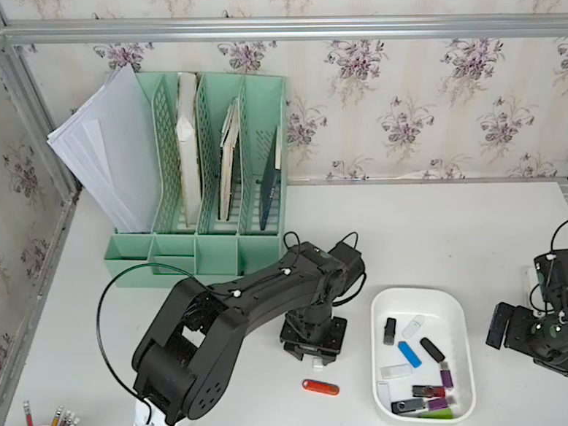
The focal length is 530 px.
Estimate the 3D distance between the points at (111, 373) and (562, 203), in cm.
106.4
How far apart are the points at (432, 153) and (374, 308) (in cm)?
45.5
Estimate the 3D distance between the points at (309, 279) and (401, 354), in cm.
34.9
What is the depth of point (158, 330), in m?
0.576
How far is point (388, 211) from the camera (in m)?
1.236
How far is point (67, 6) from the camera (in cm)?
94.8
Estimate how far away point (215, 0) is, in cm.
95.7
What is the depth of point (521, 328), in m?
0.762
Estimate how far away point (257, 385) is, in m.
0.926
